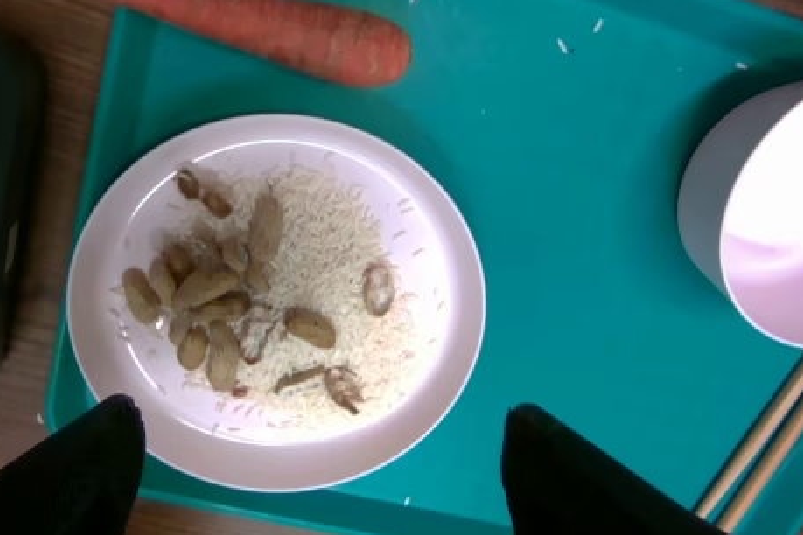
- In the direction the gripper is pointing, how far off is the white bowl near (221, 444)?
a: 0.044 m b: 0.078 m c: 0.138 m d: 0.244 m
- c
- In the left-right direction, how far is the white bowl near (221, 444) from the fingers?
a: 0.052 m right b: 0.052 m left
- b
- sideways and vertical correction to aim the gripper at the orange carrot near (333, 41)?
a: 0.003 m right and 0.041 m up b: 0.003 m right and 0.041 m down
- a
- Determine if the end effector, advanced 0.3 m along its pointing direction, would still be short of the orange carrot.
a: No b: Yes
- a
